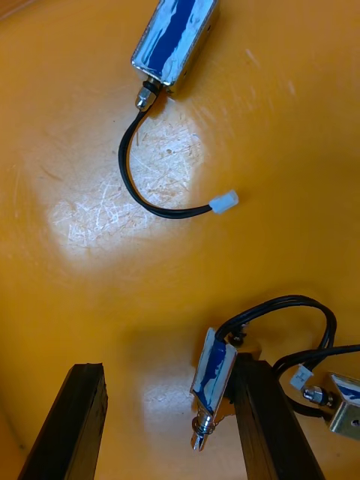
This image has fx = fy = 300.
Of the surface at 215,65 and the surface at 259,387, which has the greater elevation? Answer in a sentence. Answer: It's the surface at 259,387.
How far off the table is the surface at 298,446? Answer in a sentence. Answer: It's 1.8 inches up.
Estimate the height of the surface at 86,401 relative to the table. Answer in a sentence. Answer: It's 1.5 inches up.
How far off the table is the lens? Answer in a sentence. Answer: The camera is at 4.4 inches.
